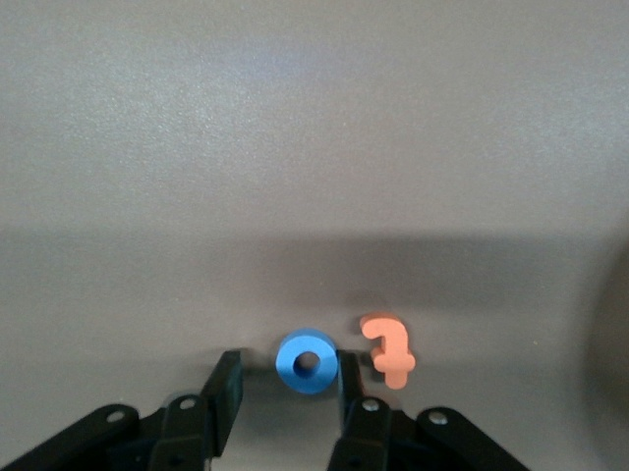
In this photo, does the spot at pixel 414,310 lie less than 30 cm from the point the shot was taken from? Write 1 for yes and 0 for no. 1
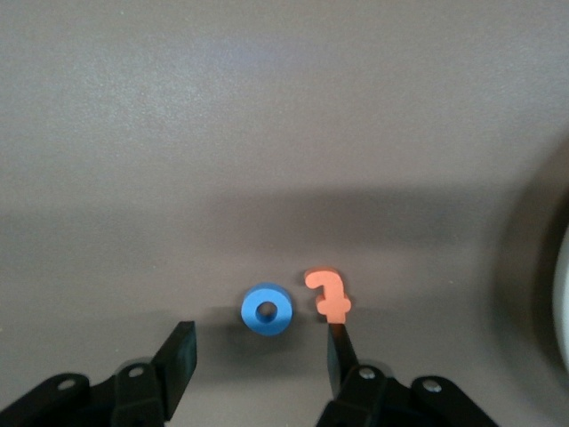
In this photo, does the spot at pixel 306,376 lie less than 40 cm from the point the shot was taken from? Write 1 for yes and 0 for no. 1
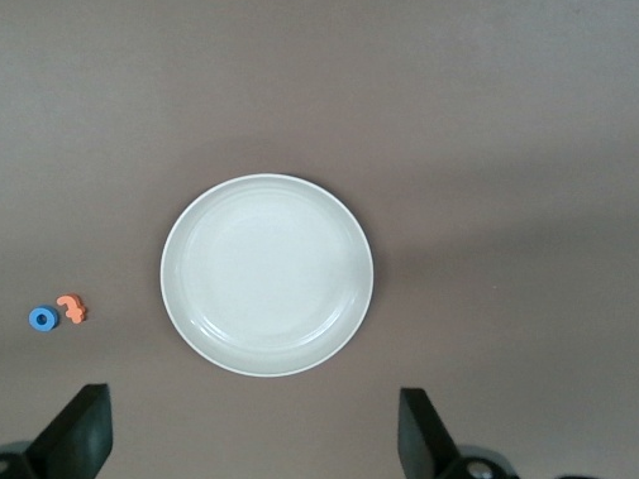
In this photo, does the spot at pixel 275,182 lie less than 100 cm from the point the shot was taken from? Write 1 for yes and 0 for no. 1
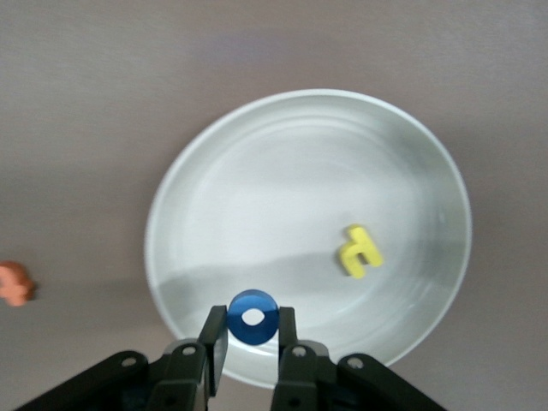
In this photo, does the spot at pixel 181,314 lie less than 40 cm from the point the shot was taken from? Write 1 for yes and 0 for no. 1
